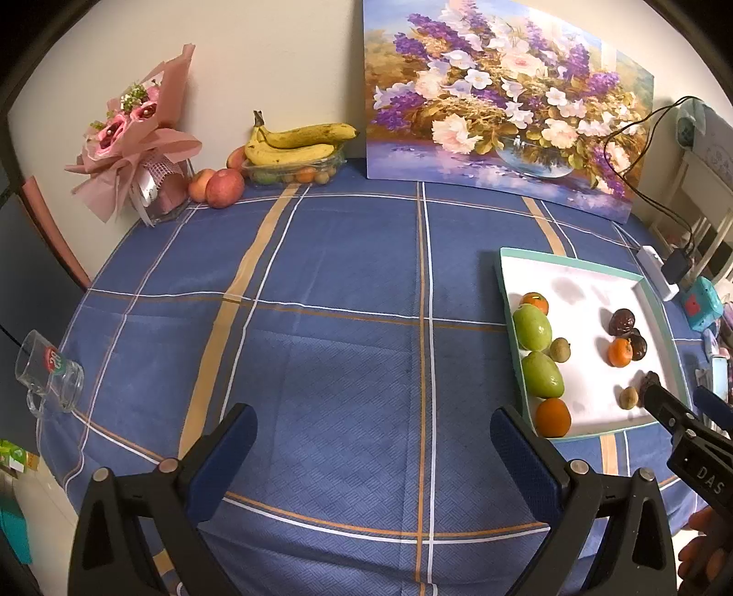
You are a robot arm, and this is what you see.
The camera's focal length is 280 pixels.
What's the distance to the spot at [498, 403] from the camera position in cm? Roughly is fine. Number only.
24

What is the Euclidean distance between the spot at [442, 481] and the spot at [281, 537] in cm? Roughly is fine. Number only.
14

The spot at [281, 537]: more than 40cm from the lens or not? Yes or no?
no

Camera distance of the spot at [291, 137] in cm? Roughly is fine. Number only.
41

